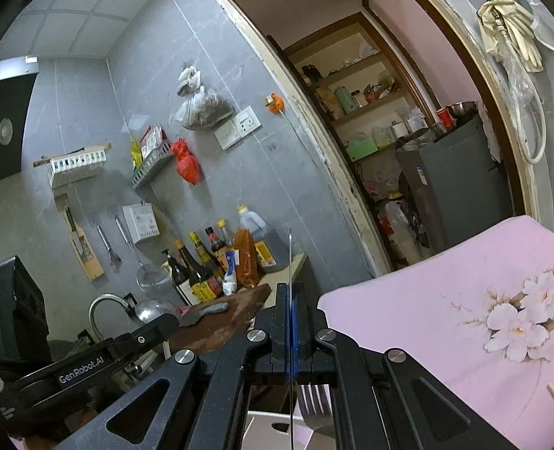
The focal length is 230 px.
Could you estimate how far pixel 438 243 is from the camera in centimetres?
116.9

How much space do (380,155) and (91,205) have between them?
77.38 inches

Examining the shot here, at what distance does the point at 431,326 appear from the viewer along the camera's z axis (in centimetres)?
24.2

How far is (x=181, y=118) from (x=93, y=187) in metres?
0.467

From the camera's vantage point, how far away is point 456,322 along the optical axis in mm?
217

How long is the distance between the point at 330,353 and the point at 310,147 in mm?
705

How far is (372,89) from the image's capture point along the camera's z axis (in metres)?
1.599

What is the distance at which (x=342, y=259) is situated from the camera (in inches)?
31.01

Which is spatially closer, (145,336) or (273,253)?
(145,336)

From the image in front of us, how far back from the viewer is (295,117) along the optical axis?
68.9 cm

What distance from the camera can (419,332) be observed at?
247 millimetres

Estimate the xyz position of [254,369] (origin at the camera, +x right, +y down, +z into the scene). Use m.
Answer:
(-0.008, 0.050, 0.069)

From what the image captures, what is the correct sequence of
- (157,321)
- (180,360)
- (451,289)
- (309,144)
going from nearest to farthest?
(180,360)
(157,321)
(451,289)
(309,144)

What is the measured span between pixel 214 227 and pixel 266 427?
2.751 feet

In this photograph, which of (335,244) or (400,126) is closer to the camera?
(335,244)

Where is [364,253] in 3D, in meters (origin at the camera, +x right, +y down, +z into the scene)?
(0.304, 0.100, 0.757)

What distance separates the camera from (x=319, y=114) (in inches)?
29.03
